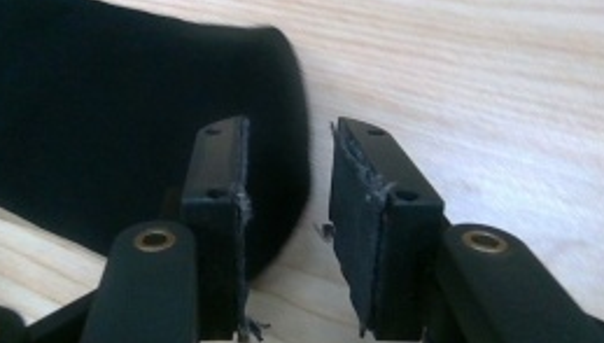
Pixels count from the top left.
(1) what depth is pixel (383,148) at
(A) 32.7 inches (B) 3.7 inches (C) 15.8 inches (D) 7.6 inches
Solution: B
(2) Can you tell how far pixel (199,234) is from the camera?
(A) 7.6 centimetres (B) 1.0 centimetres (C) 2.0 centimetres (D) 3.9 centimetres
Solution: A
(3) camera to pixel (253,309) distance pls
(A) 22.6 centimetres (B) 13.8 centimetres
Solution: B
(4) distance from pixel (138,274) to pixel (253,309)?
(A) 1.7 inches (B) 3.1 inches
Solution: B
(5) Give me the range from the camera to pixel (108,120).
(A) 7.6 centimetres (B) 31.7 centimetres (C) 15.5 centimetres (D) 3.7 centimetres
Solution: C
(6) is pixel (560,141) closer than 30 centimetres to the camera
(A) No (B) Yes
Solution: B
